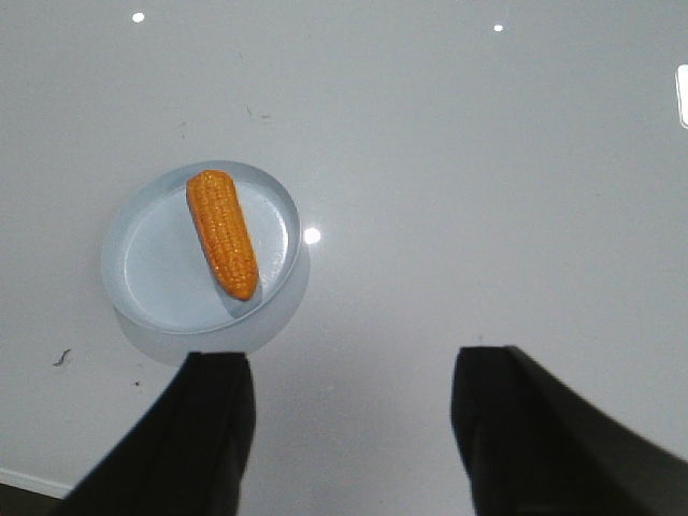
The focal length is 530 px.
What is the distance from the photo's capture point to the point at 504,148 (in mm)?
540

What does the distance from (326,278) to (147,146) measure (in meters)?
0.257

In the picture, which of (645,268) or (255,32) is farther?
(255,32)

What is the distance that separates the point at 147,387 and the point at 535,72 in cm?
50.9

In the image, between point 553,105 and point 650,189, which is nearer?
point 650,189

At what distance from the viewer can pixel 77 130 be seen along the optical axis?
0.593m

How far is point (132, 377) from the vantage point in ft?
1.475

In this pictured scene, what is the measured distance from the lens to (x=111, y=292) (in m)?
0.472

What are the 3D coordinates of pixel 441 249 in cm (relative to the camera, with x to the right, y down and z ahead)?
(9.3, 0.4, 48.6)

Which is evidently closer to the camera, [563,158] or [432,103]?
[563,158]

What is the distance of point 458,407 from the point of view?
10.8cm

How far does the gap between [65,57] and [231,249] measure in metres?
0.393

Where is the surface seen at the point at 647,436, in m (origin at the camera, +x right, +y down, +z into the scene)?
(0.228, 0.142, 0.397)

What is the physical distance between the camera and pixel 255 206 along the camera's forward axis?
52.3cm

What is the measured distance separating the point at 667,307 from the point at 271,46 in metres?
0.500

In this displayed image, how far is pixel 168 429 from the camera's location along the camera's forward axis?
0.286ft

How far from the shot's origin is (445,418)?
16.29 inches

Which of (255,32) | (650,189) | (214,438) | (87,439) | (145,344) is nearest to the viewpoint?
(214,438)

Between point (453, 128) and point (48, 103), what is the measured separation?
461 millimetres

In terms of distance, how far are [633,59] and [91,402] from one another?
64.3 centimetres

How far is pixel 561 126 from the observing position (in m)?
0.550

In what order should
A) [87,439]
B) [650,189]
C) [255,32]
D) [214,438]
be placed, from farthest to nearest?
[255,32]
[650,189]
[87,439]
[214,438]

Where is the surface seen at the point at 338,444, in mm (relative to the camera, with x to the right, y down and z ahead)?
(-2, 154, 410)
